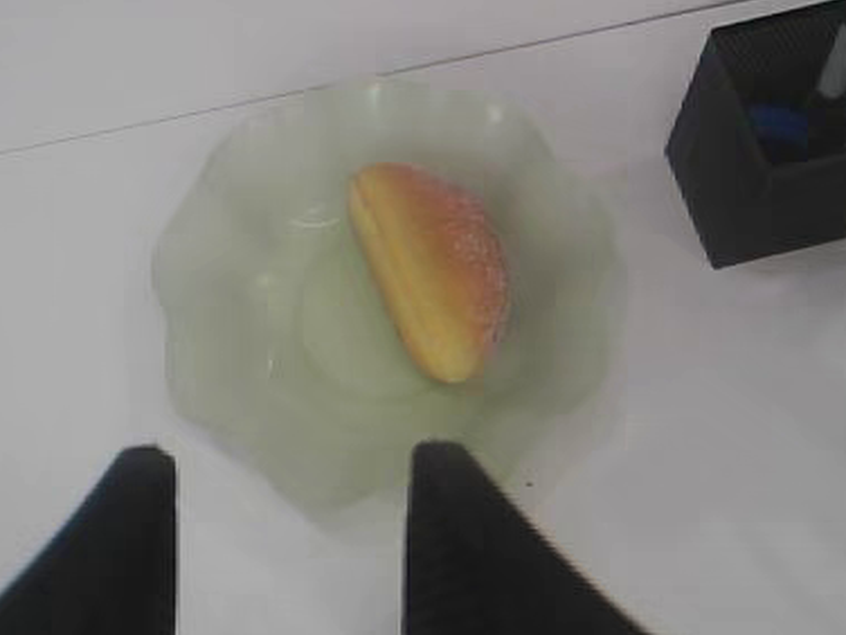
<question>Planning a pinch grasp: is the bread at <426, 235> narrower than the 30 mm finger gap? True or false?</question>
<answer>false</answer>
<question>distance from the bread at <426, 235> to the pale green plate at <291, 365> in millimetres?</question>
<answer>around 100 mm</answer>
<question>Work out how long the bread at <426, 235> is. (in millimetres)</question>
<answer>around 107 mm</answer>
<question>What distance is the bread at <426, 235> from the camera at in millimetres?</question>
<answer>around 521 mm</answer>
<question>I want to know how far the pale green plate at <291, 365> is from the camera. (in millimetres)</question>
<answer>around 560 mm</answer>
